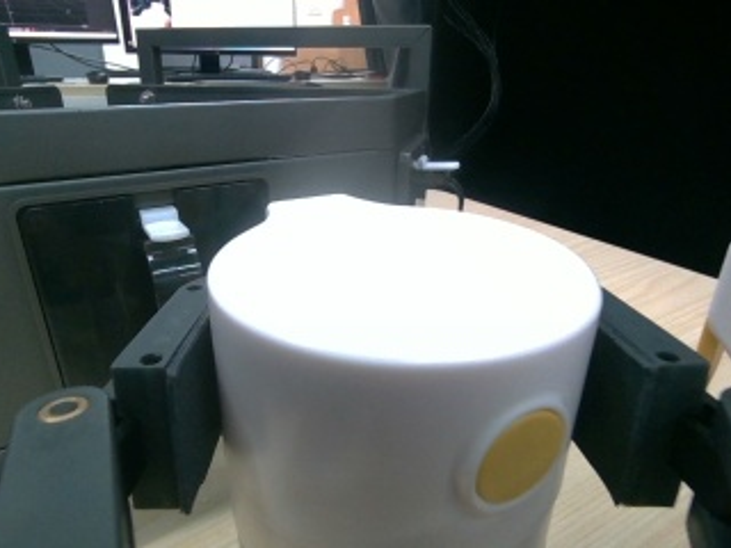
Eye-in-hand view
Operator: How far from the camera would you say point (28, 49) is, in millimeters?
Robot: Estimated at 1507 millimeters.
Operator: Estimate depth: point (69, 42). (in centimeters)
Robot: Point (69, 42) sits about 152.1 centimeters away.
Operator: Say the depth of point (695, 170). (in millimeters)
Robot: It's roughly 1151 millimeters from the lens.
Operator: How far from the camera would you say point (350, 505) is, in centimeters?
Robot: 6.5 centimeters, roughly.
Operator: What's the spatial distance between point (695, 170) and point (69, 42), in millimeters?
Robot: Estimated: 1793 millimeters.
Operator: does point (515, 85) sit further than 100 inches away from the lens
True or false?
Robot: False.
